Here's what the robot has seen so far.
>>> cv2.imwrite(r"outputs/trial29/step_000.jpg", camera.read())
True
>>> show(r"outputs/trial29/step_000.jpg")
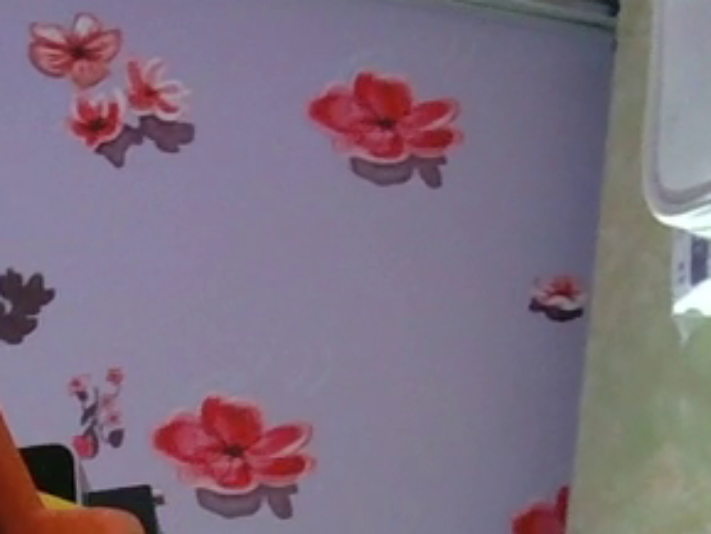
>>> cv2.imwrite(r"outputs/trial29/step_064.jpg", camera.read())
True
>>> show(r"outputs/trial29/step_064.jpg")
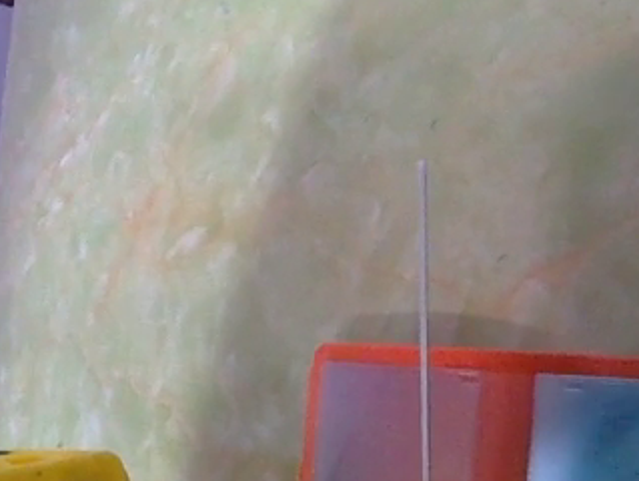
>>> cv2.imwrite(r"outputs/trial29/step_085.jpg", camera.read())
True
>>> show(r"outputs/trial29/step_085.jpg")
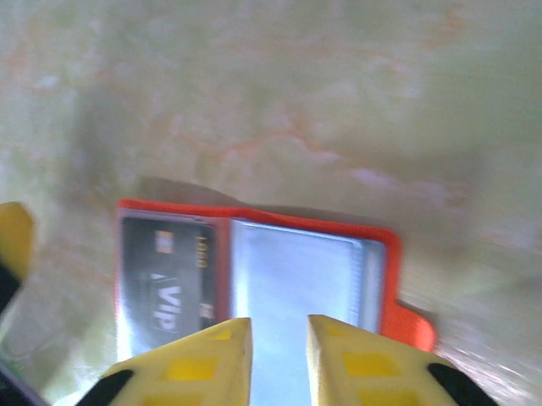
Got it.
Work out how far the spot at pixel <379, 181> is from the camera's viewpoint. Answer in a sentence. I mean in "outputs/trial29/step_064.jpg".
It's 21.1 cm away.
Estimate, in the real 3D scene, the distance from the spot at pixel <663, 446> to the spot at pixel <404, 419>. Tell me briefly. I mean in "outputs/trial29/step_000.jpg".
Somewhere around 23.0 cm.
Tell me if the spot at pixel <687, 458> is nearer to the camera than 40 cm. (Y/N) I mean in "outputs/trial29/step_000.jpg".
N
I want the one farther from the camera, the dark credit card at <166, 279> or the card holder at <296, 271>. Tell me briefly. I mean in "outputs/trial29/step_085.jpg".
The dark credit card, I'd say.
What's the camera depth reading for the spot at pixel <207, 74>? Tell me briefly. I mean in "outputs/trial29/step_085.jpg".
Roughly 16.2 cm.
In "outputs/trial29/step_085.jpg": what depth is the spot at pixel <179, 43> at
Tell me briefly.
Roughly 16.9 cm from the viewpoint.
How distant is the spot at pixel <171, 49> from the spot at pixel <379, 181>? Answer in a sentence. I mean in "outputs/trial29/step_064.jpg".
I get 16.2 cm.
